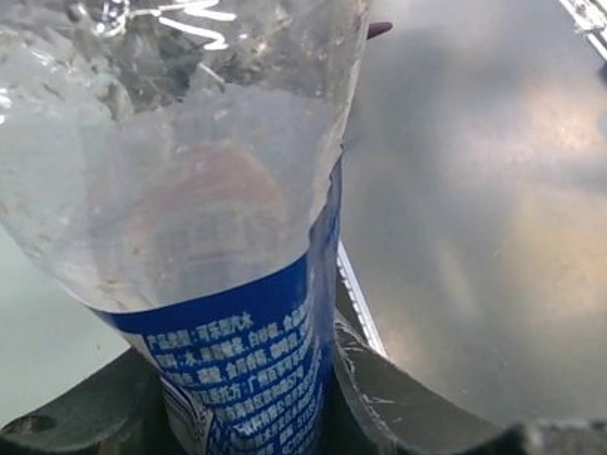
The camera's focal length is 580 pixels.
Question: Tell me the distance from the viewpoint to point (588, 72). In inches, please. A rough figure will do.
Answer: roughly 27 inches

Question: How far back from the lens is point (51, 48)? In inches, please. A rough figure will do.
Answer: roughly 3 inches

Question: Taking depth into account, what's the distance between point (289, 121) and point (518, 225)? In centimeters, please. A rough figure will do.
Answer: roughly 52 centimeters

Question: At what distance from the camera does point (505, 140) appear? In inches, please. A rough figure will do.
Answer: roughly 24 inches

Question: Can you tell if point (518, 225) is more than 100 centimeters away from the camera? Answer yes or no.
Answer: no

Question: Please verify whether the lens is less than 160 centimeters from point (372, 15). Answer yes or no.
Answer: yes

